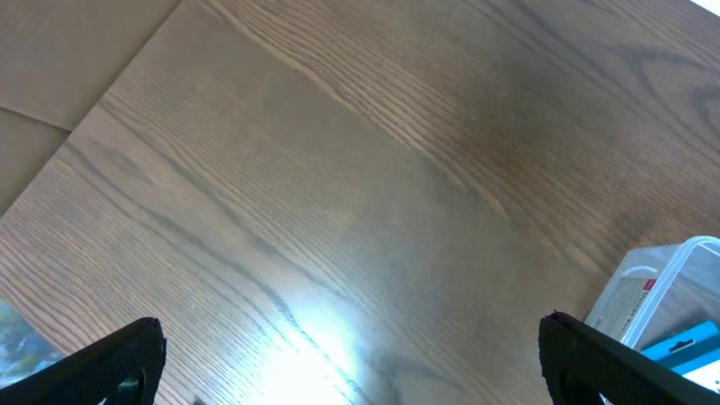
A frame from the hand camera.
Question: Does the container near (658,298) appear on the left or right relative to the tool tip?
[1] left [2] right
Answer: 2

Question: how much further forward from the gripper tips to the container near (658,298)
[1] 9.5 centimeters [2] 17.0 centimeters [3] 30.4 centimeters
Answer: 2

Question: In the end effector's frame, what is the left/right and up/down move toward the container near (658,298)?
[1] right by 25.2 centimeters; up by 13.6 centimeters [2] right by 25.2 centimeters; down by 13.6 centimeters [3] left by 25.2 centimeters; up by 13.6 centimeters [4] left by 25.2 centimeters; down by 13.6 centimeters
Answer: 2

